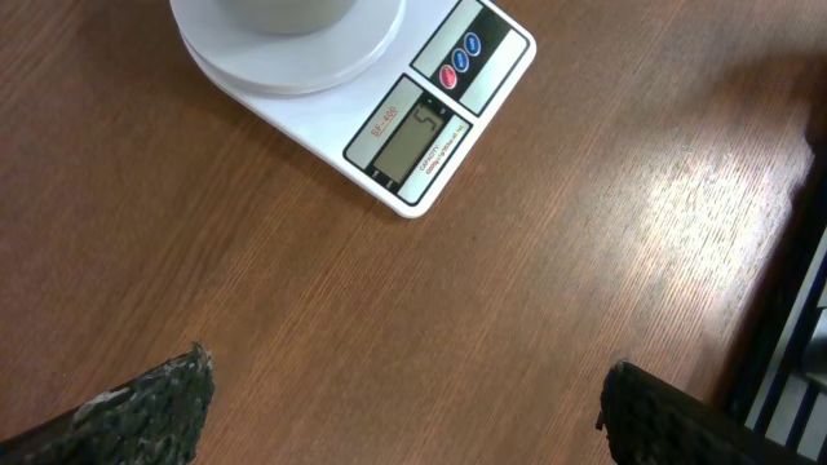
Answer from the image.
the display distance from fingertips - 19.7 centimetres
measured fingertip distance to the scale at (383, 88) - 21.0 centimetres
